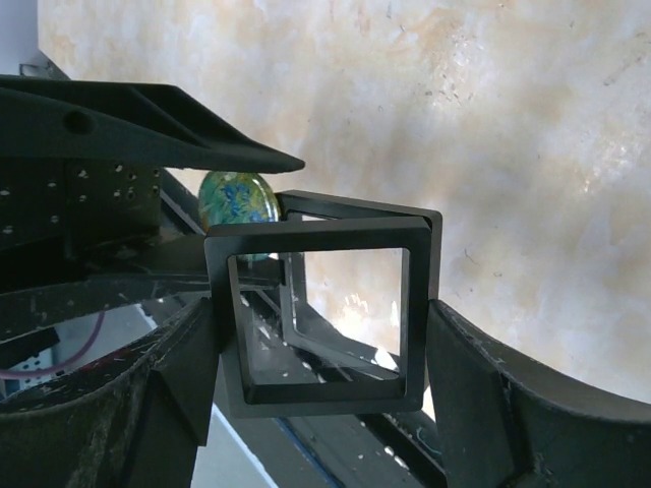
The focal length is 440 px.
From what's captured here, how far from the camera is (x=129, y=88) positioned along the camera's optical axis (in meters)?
0.181

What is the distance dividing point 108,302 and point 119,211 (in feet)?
0.152

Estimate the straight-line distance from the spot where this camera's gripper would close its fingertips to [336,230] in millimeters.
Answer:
31

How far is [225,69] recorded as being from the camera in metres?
0.314

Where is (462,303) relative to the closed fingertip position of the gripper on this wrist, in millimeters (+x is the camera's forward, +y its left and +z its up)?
(67, -69, -8)

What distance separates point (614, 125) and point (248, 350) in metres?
0.157

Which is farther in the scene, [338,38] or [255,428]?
[255,428]

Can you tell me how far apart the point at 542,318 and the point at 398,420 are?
12.4 centimetres

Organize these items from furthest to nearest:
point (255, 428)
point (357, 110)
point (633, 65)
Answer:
point (255, 428), point (357, 110), point (633, 65)

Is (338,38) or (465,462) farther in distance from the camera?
(338,38)

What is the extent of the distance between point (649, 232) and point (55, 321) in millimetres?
226

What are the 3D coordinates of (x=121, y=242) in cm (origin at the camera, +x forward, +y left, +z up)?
(20.3, 9.3, 0.1)

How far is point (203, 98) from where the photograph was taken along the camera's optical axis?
336mm

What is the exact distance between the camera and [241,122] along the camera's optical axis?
0.310 metres

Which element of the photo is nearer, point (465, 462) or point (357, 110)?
point (465, 462)

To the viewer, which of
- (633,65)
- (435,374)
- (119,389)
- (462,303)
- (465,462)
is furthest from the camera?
(462,303)

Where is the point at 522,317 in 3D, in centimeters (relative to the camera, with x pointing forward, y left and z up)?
(19.6, -8.9, -3.3)

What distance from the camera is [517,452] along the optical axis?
2.75 inches

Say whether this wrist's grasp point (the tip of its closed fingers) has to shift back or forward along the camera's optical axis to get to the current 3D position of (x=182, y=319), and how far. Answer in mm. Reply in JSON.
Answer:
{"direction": "back", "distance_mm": 29}

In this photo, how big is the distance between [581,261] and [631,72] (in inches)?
2.84

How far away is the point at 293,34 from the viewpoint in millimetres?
263

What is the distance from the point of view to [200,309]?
127 millimetres

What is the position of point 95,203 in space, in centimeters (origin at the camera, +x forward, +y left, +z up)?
(18.9, 9.8, 1.7)

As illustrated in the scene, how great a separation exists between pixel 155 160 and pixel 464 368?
12.5cm

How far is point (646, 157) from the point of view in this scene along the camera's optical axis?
15.5cm

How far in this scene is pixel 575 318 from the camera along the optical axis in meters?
0.181

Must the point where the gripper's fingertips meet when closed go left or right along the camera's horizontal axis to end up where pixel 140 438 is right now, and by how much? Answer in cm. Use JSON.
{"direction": "left", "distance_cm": 3.3}
